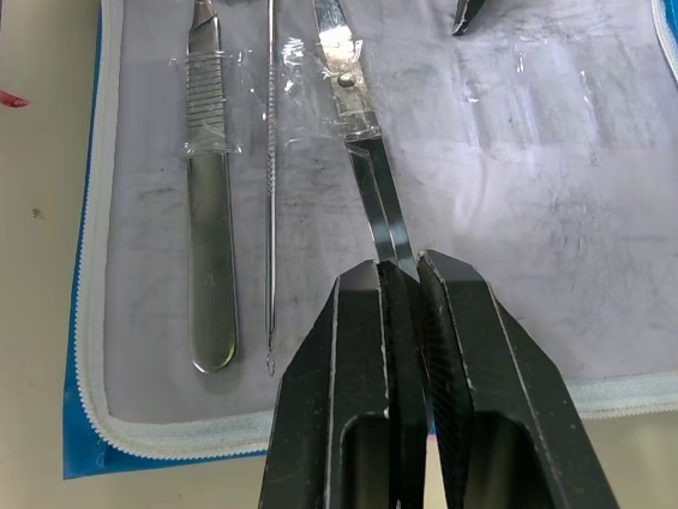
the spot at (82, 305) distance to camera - 119 mm
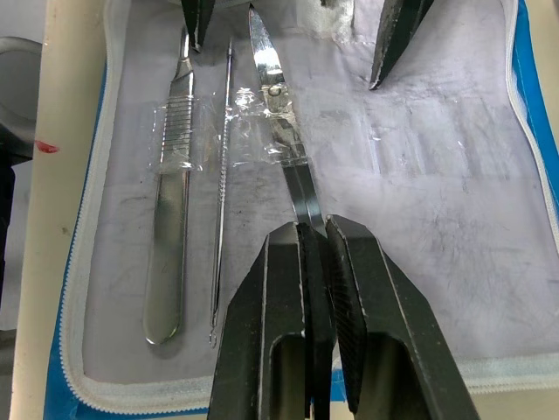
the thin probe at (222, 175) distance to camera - 118 mm
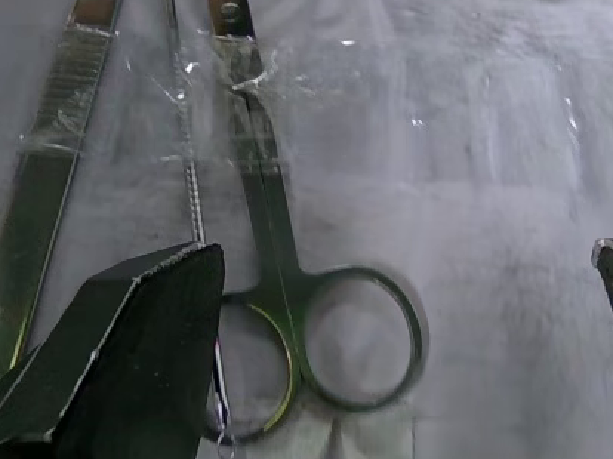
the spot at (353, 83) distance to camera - 135 mm
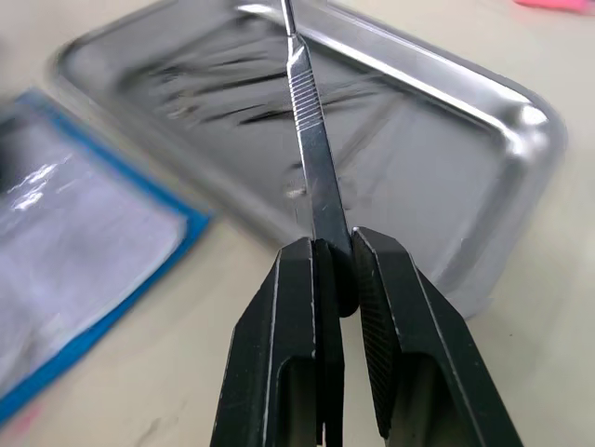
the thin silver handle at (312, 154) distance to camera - 116 mm
